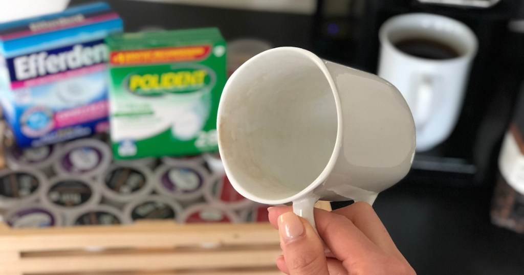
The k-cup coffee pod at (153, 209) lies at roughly 70 cm from the camera.
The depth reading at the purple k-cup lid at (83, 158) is 74 cm.
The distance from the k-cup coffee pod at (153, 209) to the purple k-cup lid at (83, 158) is 8 cm.
